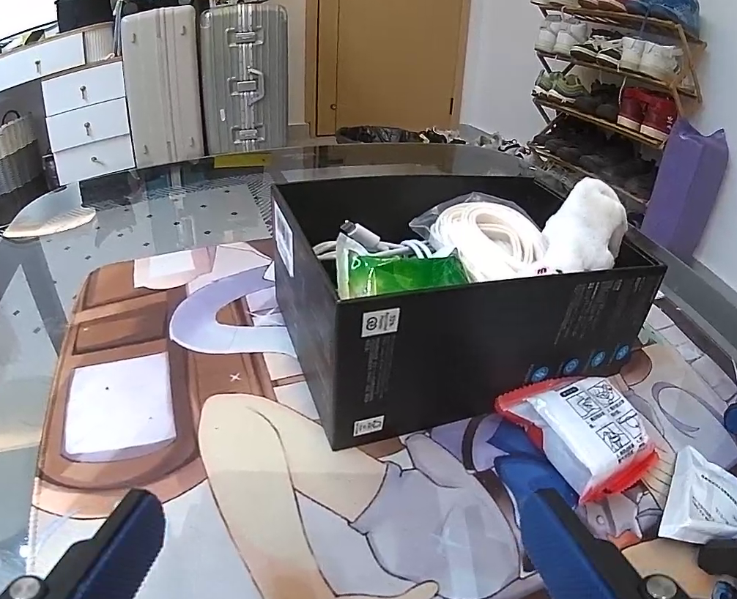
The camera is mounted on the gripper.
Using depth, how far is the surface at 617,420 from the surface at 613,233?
about 9.4cm
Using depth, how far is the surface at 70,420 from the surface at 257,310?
about 12.4cm
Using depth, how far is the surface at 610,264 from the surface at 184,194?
about 39.9cm
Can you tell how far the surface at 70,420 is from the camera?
about 17.6cm
